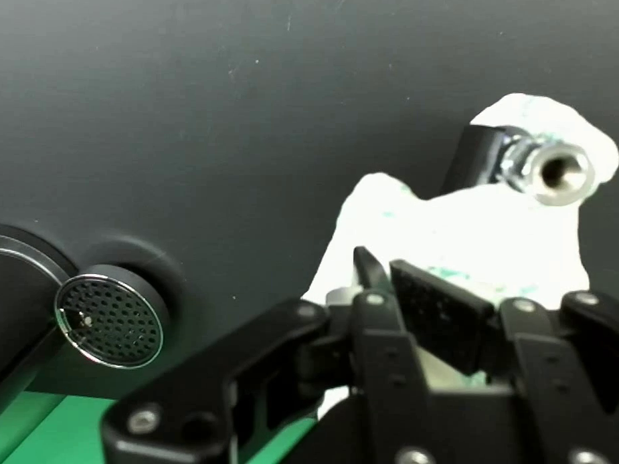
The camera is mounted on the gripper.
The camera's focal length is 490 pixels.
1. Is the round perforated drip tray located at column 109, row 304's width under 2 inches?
no
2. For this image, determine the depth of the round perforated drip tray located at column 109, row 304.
Approximately 37 centimetres.
